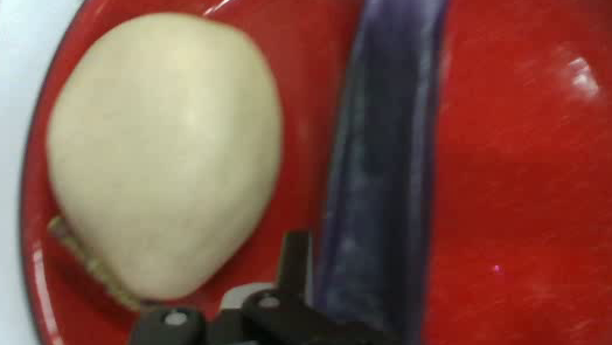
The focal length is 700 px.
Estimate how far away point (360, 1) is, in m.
0.266
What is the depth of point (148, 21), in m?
0.219
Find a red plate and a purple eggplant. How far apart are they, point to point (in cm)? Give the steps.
Red plate: pixel (581, 114), depth ≈ 24.6 cm
Purple eggplant: pixel (373, 262), depth ≈ 21.1 cm
Difference in the image plane ≈ 8.6 cm
Depth difference = 24.6 - 21.1 = 3.5 cm
Straight-line distance = √(difference in the image plane² + depth difference²) = √(8.6² + 3.5²) = 9.3 cm
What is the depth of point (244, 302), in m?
0.129
